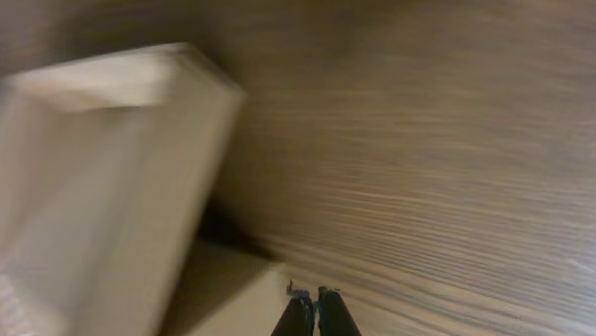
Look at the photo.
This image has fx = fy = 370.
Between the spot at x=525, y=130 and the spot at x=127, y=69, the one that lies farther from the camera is the spot at x=127, y=69.
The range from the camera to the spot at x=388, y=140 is sixteen centimetres.
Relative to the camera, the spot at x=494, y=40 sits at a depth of twelve centimetres.
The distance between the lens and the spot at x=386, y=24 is fourteen centimetres.
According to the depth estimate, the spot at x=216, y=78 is nineteen centimetres from the camera.
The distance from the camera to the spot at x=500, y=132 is thirteen centimetres.
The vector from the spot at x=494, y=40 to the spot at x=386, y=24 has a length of four centimetres.
